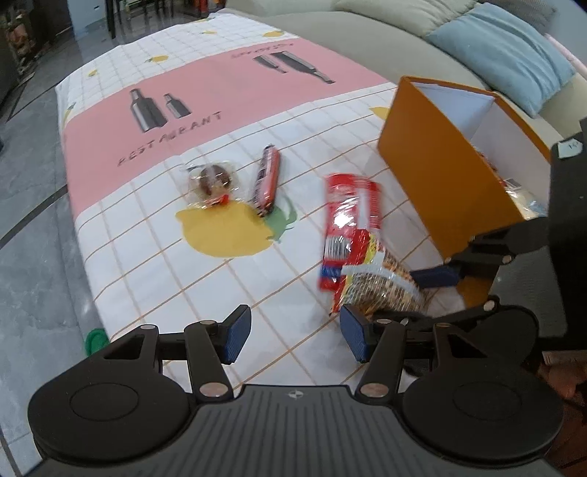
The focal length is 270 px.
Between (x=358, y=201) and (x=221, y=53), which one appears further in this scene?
(x=221, y=53)

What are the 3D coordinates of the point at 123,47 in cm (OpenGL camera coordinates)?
(-51.8, 60.0, -53.8)

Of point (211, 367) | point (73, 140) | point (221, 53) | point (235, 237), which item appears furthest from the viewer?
point (221, 53)

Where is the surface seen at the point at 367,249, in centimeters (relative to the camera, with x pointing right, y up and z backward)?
(5.8, -0.3, -21.3)

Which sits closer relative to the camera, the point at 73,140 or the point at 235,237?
the point at 235,237

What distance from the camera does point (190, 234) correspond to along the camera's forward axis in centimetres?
25.9

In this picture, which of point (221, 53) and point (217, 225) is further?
point (221, 53)

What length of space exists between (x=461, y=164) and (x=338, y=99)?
0.869 ft

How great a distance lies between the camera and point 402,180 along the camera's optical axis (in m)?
0.30

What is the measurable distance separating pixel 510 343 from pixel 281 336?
172mm

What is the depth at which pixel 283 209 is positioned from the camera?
282mm

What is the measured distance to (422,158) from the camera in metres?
0.26

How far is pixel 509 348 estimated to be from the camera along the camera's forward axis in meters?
0.09

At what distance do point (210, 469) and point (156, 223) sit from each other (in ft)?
0.88

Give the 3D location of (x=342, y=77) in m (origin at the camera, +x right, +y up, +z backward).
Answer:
(0.090, 0.317, -0.442)

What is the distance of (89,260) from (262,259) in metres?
0.19

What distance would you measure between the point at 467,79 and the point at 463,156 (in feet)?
1.97

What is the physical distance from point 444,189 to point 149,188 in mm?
323

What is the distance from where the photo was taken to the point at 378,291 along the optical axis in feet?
0.66

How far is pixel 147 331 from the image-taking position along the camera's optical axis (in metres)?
0.08

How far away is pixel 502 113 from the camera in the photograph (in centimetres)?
29.3

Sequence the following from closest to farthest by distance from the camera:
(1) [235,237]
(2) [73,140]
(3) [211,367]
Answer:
(3) [211,367] < (1) [235,237] < (2) [73,140]

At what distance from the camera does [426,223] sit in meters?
0.28
